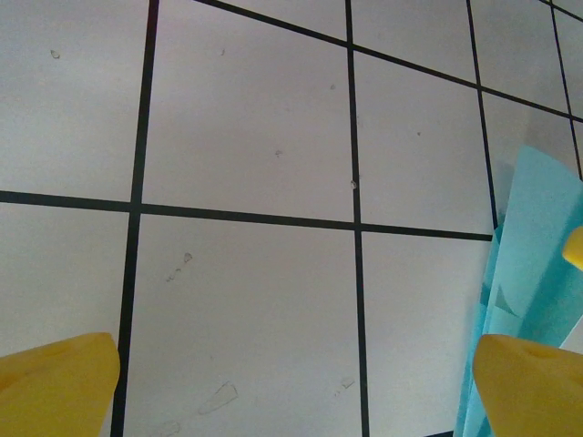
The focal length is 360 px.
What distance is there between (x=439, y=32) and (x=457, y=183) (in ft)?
0.330

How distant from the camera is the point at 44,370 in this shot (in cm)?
7.1

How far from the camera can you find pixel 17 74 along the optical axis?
12.8 cm

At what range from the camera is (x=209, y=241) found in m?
0.144

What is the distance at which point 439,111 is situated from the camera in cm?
21.4

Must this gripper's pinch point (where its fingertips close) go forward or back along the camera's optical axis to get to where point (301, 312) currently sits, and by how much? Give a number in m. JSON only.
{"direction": "forward", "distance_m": 0.061}

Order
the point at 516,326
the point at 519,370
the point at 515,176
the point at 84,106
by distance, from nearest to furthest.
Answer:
the point at 519,370 < the point at 84,106 < the point at 516,326 < the point at 515,176

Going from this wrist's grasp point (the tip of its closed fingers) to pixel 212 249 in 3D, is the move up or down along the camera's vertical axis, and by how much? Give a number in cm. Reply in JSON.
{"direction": "up", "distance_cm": 2.2}

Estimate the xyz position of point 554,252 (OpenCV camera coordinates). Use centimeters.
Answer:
(16.6, 2.0, 22.4)

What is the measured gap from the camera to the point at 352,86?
7.48 inches

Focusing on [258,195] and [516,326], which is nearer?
[258,195]

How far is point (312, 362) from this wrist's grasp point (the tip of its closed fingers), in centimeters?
6.5

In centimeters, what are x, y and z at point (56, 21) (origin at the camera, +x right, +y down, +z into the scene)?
(-8.9, -7.6, 13.6)

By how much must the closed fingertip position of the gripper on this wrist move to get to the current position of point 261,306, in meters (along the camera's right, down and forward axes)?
(-0.013, 0.001, 0.054)

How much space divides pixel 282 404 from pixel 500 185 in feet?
0.604

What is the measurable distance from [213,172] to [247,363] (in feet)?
0.257

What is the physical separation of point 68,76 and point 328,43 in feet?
0.405

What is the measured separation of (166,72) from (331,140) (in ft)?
0.264

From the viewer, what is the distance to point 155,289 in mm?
133

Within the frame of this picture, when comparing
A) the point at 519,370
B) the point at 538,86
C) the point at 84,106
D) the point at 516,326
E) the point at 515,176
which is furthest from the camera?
the point at 538,86

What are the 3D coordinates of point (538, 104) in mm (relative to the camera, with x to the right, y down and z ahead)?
(181, -85, 260)

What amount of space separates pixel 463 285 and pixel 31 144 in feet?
0.682

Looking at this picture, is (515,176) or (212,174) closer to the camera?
(212,174)

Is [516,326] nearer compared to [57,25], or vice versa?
[57,25]

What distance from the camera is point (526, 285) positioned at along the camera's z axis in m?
0.211

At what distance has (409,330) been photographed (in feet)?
0.577

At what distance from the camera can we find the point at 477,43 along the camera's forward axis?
0.797 feet
